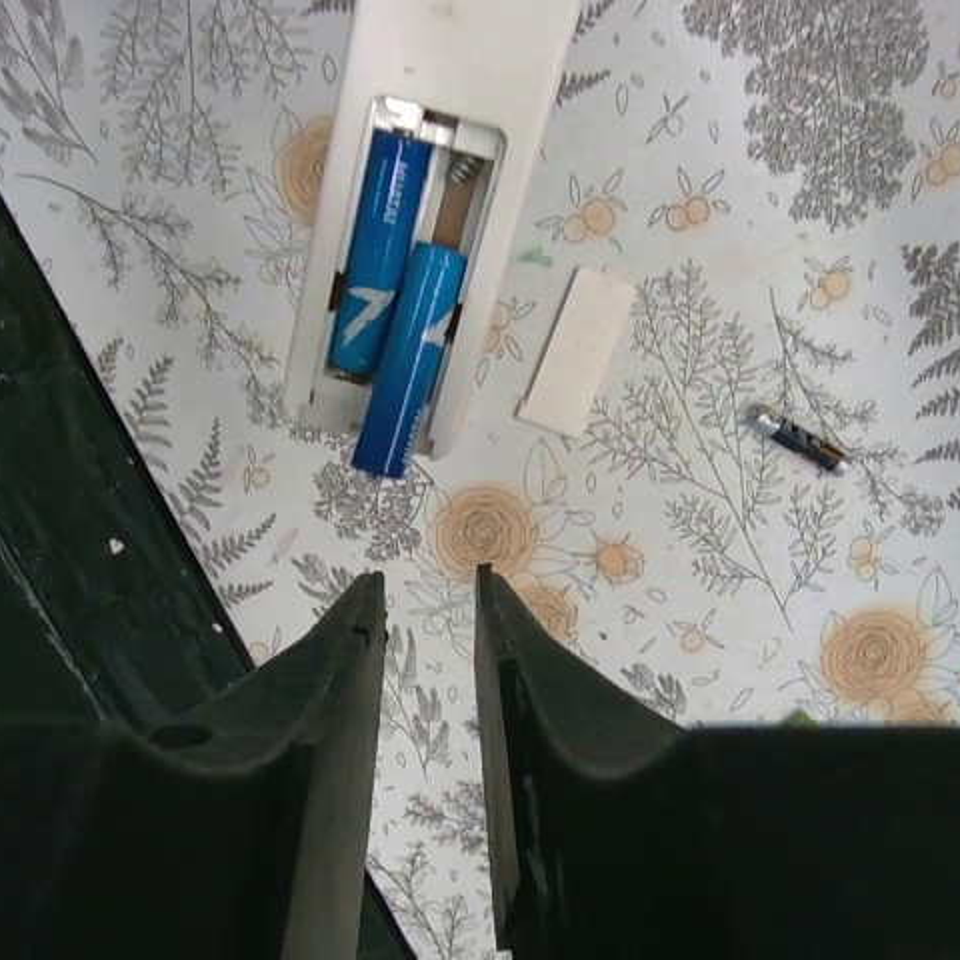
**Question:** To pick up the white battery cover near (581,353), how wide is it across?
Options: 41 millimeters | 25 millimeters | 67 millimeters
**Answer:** 25 millimeters

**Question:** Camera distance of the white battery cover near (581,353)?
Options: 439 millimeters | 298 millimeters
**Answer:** 298 millimeters

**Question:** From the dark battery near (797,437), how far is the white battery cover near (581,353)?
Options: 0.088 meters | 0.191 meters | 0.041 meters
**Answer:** 0.088 meters

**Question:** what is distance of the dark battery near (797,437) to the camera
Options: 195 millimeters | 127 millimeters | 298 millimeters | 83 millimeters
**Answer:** 298 millimeters

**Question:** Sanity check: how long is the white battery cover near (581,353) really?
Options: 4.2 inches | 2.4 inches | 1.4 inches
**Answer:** 2.4 inches

